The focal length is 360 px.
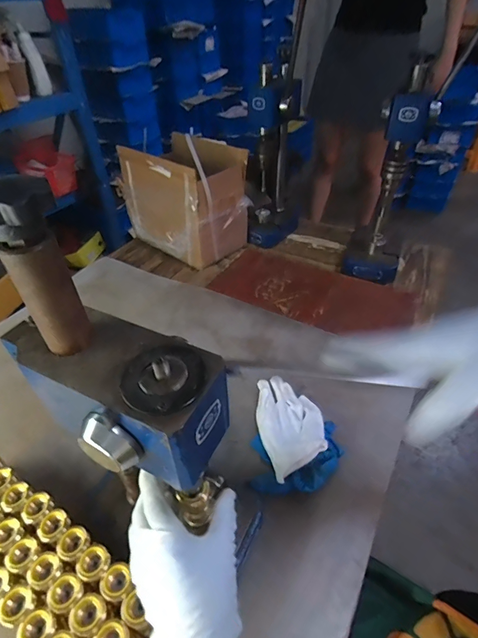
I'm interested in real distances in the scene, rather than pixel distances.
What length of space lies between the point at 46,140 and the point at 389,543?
1.734m

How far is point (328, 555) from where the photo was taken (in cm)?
43.1

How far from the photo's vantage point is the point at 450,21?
1267 millimetres

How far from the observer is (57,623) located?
342 millimetres

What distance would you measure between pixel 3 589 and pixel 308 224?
973mm

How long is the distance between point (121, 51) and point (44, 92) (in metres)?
0.569

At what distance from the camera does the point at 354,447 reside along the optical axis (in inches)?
20.50

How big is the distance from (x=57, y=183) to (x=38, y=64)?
13.74 inches

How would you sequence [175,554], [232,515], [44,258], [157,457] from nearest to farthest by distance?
[44,258]
[157,457]
[175,554]
[232,515]

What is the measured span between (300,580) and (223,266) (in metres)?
0.665

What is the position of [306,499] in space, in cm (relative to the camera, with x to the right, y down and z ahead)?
(9.0, 24.0, 48.3)

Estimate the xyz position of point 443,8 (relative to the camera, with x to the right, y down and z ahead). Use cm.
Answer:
(66.9, -101.3, 118.6)

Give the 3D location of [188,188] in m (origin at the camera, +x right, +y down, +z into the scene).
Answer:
(-0.108, -0.280, 0.779)

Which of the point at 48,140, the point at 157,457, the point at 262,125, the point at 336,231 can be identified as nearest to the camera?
the point at 157,457

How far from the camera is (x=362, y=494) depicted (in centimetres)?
48.2

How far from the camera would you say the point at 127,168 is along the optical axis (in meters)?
0.902

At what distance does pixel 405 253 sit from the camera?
3.091ft

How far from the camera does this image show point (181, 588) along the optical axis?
0.280 m

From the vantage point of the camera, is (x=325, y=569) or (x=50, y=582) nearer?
(x=50, y=582)

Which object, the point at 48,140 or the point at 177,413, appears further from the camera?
the point at 48,140

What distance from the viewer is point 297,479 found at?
481 mm

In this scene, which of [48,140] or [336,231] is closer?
[336,231]

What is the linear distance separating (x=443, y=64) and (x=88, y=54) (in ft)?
4.687
